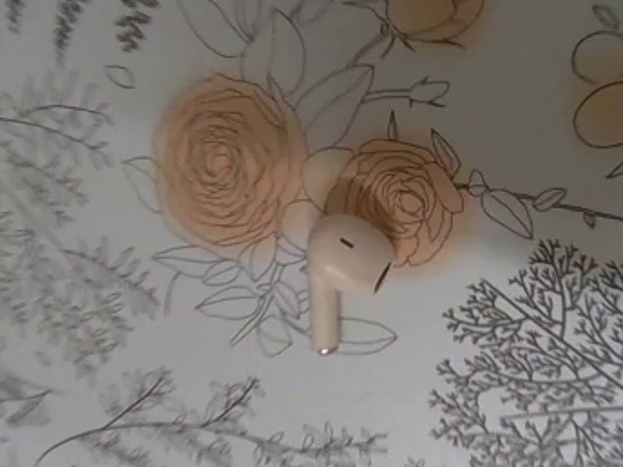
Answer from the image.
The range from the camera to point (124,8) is 17 centimeters.
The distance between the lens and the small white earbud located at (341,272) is 14 centimeters.
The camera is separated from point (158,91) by 17 centimeters.
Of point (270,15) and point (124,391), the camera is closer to point (270,15).
